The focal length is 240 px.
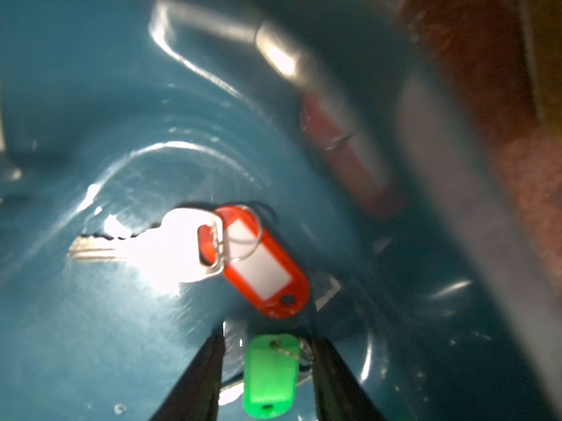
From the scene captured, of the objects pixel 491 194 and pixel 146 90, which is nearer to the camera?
pixel 146 90

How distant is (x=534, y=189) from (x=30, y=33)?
17.8 centimetres

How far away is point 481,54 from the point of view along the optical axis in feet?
0.277

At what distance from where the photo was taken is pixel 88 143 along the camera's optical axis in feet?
0.230

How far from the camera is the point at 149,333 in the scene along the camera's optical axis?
0.088 m

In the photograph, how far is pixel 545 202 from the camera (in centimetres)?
10.3

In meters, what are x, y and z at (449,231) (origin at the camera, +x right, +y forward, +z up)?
(0.068, 0.100, -0.008)

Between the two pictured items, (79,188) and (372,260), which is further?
(372,260)

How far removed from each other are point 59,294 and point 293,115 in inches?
3.99

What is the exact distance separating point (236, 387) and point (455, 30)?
14.7 cm

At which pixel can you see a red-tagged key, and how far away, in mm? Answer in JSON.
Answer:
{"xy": [261, 262], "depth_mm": 85}

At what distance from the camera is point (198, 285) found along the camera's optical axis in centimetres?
8.6

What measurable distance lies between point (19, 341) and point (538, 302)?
219 millimetres

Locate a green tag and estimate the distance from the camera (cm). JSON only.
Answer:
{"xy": [270, 375], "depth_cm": 9.4}

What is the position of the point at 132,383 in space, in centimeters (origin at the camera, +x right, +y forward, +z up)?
(-6.1, 9.3, -6.6)

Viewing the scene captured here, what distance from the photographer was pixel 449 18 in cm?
8.0

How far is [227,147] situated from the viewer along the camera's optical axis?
78 millimetres

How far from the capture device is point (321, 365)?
0.262ft
